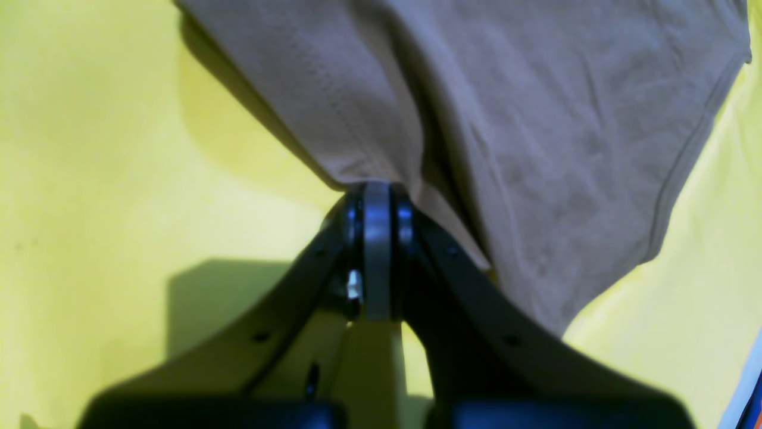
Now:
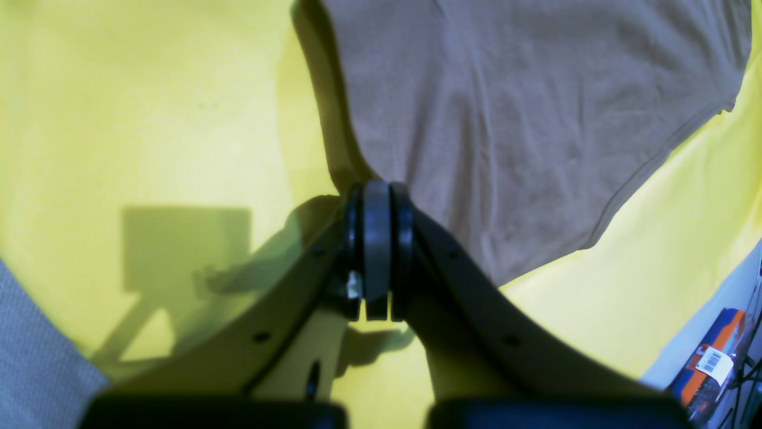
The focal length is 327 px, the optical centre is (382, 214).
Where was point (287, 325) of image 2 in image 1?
on the gripper
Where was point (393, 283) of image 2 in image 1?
on the gripper
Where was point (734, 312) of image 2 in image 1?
out of view
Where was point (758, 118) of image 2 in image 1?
out of view
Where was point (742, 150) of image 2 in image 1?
out of view
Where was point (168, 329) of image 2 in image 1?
out of view
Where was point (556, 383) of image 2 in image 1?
on the gripper
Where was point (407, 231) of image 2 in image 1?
on the gripper
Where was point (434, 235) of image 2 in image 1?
on the gripper
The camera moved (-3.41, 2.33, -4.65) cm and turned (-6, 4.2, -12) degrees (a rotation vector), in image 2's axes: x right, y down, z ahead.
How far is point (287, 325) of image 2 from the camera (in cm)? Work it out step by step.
Match in image 1: it moves with the camera, so can't triangulate
Depth ≈ 6.1 cm
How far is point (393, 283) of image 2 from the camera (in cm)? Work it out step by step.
Match in image 1: it moves with the camera, so can't triangulate
Depth ≈ 9.6 cm
